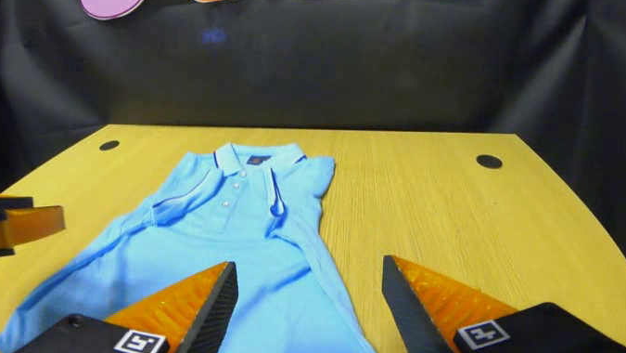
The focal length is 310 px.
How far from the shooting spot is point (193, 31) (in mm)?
518

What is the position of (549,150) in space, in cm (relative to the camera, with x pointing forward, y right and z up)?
(64.6, 67.7, 5.2)

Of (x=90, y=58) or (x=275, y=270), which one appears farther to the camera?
(x=90, y=58)

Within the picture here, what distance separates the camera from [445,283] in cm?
11.6

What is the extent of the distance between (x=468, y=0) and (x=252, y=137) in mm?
572

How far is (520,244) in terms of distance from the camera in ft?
1.028

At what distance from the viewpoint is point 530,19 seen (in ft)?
1.459

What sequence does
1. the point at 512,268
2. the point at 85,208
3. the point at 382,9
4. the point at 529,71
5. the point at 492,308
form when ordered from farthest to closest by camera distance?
the point at 529,71
the point at 382,9
the point at 85,208
the point at 512,268
the point at 492,308

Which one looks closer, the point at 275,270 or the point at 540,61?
the point at 275,270

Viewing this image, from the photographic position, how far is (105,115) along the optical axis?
66.2 centimetres

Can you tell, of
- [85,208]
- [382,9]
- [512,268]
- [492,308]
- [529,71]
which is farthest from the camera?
[529,71]

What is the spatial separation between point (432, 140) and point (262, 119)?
14.77 inches

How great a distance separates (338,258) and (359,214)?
8.9cm

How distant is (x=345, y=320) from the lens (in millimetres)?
258

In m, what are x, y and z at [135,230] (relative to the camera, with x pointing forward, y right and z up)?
(0.360, -0.247, -0.096)

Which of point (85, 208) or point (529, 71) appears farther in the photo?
point (529, 71)

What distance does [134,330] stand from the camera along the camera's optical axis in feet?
0.243

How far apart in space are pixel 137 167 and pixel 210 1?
410 millimetres

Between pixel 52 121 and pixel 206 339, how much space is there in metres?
0.901

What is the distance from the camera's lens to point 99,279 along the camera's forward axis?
11.02 inches

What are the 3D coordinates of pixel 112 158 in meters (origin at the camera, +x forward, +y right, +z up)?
(0.543, -0.439, 0.029)

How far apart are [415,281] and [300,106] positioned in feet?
1.810

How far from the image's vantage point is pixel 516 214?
1.195ft
